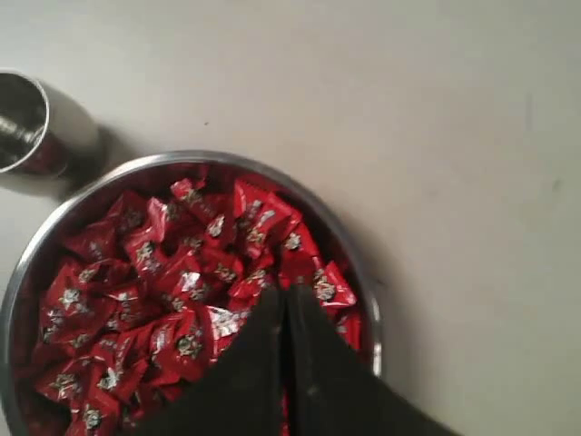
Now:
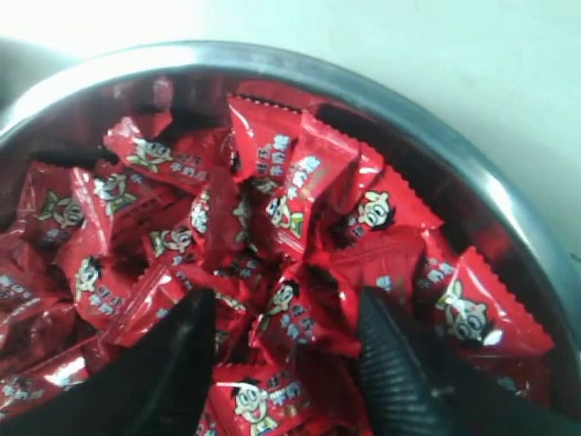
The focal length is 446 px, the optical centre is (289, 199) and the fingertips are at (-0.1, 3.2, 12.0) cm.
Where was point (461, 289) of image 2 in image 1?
[326, 279]
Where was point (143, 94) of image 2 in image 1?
[193, 170]
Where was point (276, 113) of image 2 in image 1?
[257, 190]
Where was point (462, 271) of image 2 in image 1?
[327, 271]
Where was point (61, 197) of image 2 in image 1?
[133, 210]
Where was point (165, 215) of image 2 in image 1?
[188, 230]
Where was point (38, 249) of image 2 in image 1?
[115, 234]
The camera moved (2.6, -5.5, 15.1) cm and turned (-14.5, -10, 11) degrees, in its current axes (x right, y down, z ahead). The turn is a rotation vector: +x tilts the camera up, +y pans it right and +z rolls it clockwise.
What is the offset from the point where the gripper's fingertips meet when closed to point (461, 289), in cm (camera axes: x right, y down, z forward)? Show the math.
Match in image 1: (326, 279)
Lens distortion: small
Corrected for the turn = (326, 279) rotated by (14.5, 10, -11) degrees = (410, 150)
Disparity in y = 150 - 289 = -139 px
Pixels from centre = 150 - 199 = -49 px
Depth = (focal length * move down - pixels from centre * move ahead) / disparity = (446 * (-5.5) - (-49) * 15.1) / (-139) = (-2453 - (-739.9)) / (-139) = -1713.1 / (-139) = 12.3 cm
Right of the camera = (x - centre x) * depth / focal length = (461 - 289) * 12.3 / 446 = 4.7 cm
Down from the camera = (y - centre y) * depth / focal length = (289 - 199) * 12.3 / 446 = 2.5 cm
Offset = (right, down, depth) - fingertips = (4.7, 2.5, 12.3) - (-0.1, 3.2, 12.0) = (4.8, -0.7, 0.3) cm
Between the fingers? maybe
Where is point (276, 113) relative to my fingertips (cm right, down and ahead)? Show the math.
Match in image 1: (257, 190)
Lens distortion: small
Corrected for the turn = (257, 190) rotated by (14.5, 10, -11) degrees = (323, 73)
Disparity in x = 323 - 276 = 47 px
Pixels from centre = 323 - 289 = 34 px
Depth = (focal length * move right - pixels from centre * move ahead) / disparity = (446 * 2.6 - 34 * 15.1) / 47 = (1159.6 - 513.4) / 47 = 646.2 / 47 = 13.7 cm
Right of the camera = (x - centre x) * depth / focal length = (276 - 289) * 13.7 / 446 = -0.4 cm
Down from the camera = (y - centre y) * depth / focal length = (113 - 199) * 13.7 / 446 = -2.6 cm
Offset = (right, down, depth) - fingertips = (-0.4, -2.6, 13.7) - (-0.1, 3.2, 12.0) = (-0.3, -5.8, 1.7) cm
Between the fingers? no
